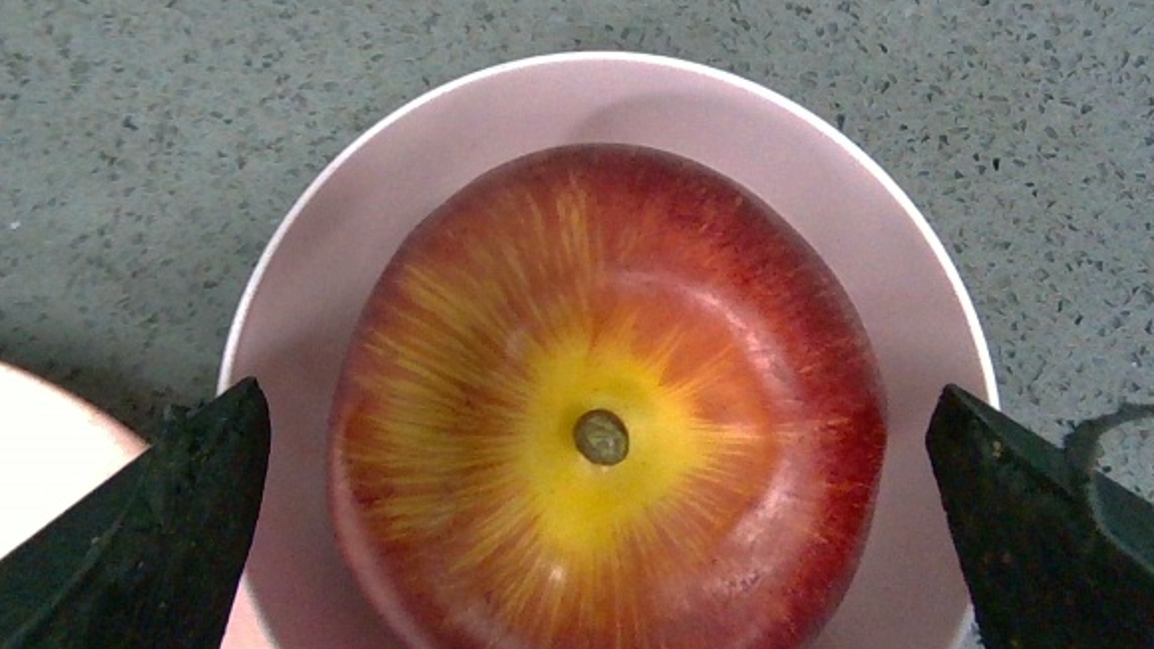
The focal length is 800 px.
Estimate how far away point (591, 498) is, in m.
0.091
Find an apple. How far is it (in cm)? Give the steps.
Pixel: (607, 434)
Edge pixels: (347, 357), (868, 517)
Size in pixels = √((868 − 347)² + (517 − 357)²) = 545 px
Real size ≈ 6.5 cm
Depth = focal length × real size ÷ size in pixels = 800 × 6.5 ÷ 545 = 9.5 cm
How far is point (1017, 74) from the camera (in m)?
0.182
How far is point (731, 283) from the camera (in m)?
0.094
